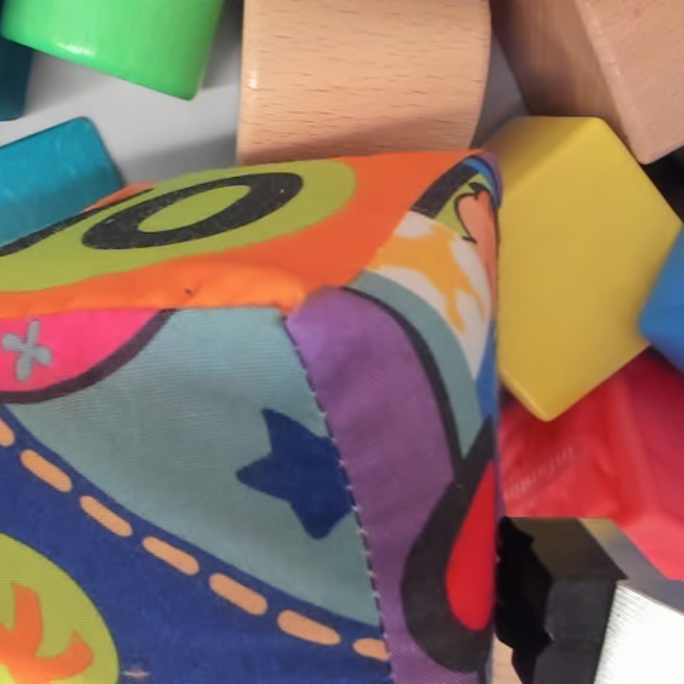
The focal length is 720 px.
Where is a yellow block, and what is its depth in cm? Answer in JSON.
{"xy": [587, 227], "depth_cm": 14.0}
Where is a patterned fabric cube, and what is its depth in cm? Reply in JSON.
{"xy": [178, 433], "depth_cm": 7.2}
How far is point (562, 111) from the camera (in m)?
0.157
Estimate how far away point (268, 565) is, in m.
0.075
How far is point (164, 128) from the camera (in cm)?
17.5
